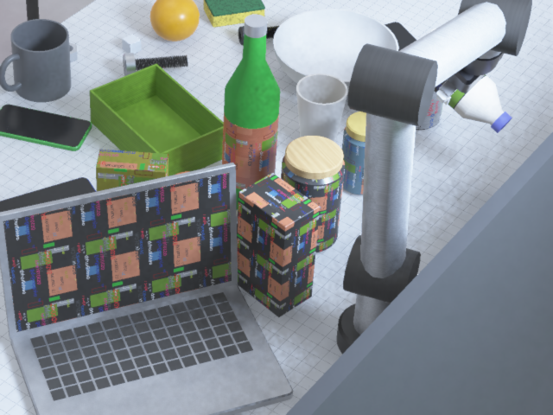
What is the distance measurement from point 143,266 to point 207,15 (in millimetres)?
685

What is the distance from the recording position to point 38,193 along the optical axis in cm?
219.5

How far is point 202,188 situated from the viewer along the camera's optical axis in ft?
6.444

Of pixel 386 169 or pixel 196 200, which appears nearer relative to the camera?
pixel 386 169

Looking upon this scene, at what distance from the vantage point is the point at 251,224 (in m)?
1.993

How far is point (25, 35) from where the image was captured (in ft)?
7.787

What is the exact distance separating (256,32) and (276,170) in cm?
30.4

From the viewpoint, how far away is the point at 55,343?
6.470 ft

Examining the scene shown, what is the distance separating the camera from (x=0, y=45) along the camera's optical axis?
362.2 centimetres

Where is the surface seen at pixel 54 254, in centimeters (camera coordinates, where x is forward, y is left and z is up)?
(193.2, 27.7, -5.9)

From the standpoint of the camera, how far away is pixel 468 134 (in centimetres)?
235.9

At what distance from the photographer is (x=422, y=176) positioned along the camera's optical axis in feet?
7.473

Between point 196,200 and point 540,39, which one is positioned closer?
point 196,200

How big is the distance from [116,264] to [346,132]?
412 millimetres

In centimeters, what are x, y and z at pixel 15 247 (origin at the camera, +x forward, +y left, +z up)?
(190.4, 32.1, -5.0)

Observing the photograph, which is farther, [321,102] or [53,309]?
[321,102]

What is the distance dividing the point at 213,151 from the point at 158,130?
11.2 cm

